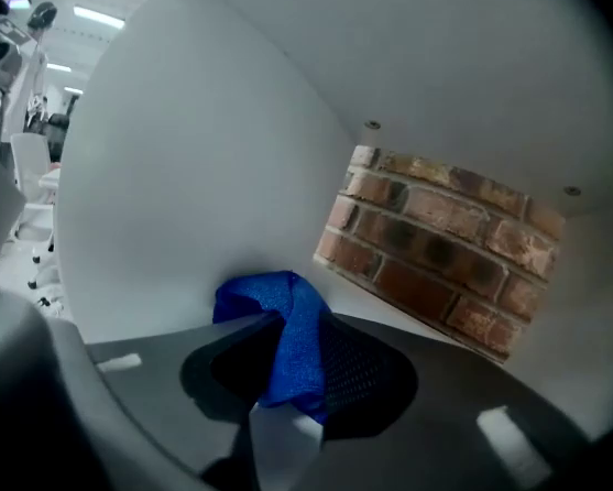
The spot at pixel (414, 270) sits 8.9 inches from the camera.
In camera coordinates, the spot at pixel (211, 127) has a depth of 2.8 inches.
The segment joining the spot at pixel (329, 207) and the spot at pixel (314, 262) has a length of 3.0 inches.
Between the spot at pixel (328, 272) and the spot at pixel (217, 183), the object deeper in the scene is the spot at pixel (328, 272).
The spot at pixel (214, 159) has a depth from the camera of 3.2 inches.
The distance from the camera to the spot at pixel (314, 262) comes out to 8.9 inches.
The spot at pixel (329, 207) appears at a camera distance of 8.0 inches.
